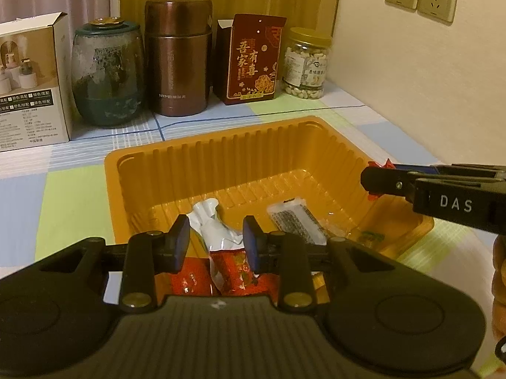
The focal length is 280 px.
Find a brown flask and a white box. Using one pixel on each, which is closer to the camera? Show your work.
Brown flask: pixel (177, 57), depth ≈ 40.8 cm
White box: pixel (24, 83), depth ≈ 30.1 cm
Compare the depths: 30.1 < 40.8
Answer: white box
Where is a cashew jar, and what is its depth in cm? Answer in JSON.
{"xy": [306, 63], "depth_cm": 51.0}
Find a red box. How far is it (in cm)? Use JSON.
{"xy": [252, 59], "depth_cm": 46.4}
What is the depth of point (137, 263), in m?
0.08
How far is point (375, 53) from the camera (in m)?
0.51
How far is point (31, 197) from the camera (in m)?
0.28
